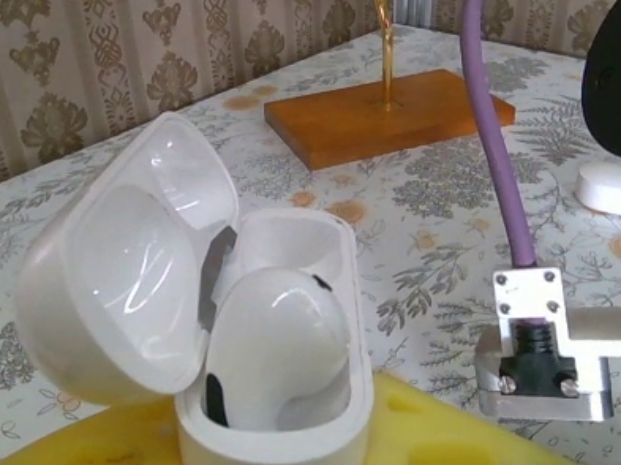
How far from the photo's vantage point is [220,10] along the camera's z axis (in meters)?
0.665

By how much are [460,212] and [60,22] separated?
0.387 meters

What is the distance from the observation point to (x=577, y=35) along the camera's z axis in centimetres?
78.3

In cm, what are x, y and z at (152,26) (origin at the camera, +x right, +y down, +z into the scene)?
(-16.2, -21.1, 60.7)

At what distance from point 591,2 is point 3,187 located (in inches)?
27.49

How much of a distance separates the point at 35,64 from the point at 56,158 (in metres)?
0.095

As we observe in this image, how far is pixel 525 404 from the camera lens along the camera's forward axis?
20.3 cm

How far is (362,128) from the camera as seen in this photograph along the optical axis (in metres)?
0.558

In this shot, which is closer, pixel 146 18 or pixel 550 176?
pixel 550 176

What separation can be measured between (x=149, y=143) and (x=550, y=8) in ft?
2.706

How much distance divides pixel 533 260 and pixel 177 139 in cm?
13.8

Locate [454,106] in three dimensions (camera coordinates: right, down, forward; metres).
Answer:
(0.137, -0.121, 0.592)

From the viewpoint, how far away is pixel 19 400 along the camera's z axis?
1.080 ft

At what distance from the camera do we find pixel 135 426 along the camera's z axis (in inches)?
2.91

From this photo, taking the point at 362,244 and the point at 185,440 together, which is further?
the point at 362,244

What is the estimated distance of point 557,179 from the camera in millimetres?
509

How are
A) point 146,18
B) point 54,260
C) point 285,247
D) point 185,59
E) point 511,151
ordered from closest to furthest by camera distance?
point 54,260, point 285,247, point 511,151, point 146,18, point 185,59

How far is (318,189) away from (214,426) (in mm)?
449

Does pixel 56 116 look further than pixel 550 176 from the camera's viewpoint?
Yes

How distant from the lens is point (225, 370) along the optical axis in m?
0.066

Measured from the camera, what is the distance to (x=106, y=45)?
57.6 centimetres

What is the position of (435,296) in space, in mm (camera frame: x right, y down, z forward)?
(77, 39, 394)

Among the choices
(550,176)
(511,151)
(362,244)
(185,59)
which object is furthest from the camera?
(185,59)
